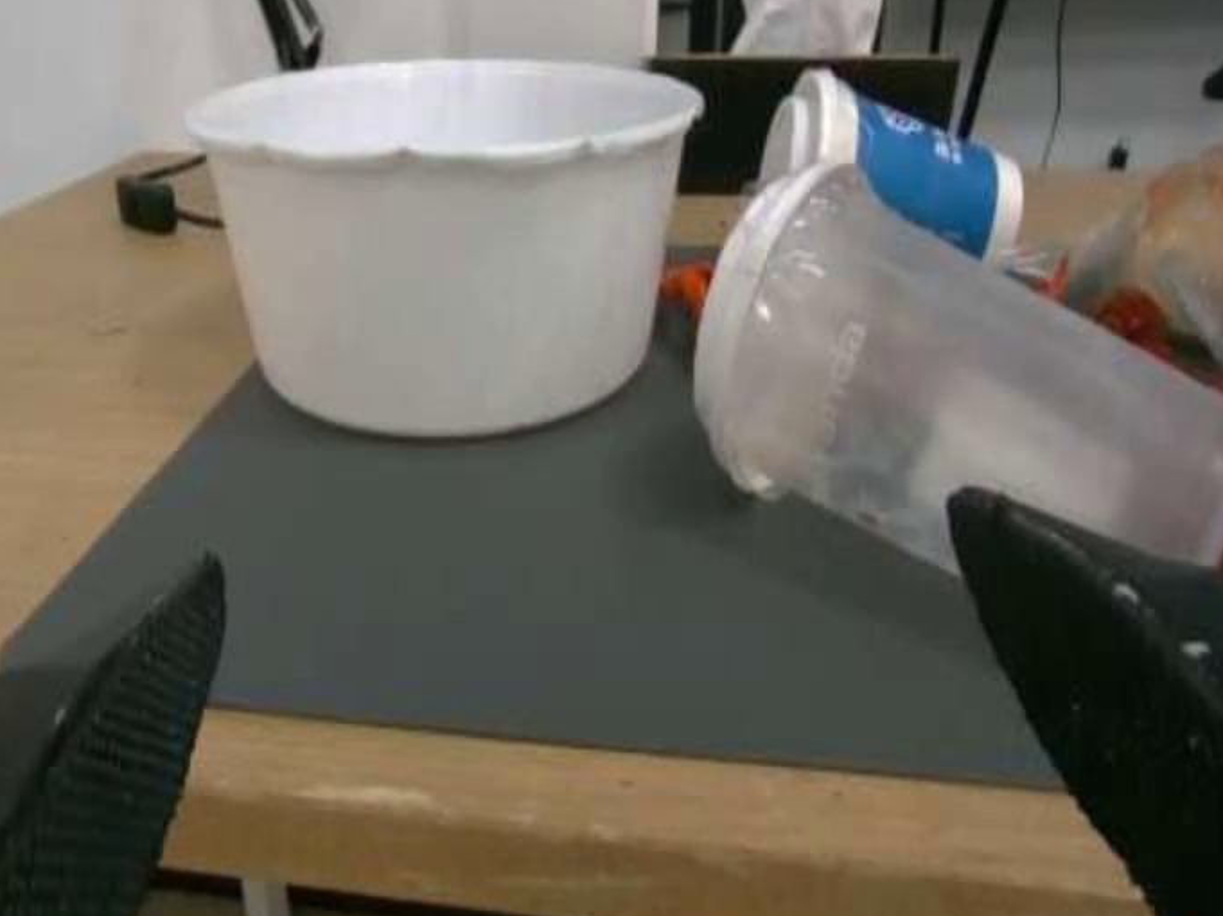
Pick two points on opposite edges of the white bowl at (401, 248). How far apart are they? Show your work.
Actual size ≈ 17.5 cm
Edges: (232, 248), (663, 248)
Size in pixels = 663 - 232 = 431 px
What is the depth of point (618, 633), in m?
0.254
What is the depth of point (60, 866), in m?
0.077
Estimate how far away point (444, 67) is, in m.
0.496
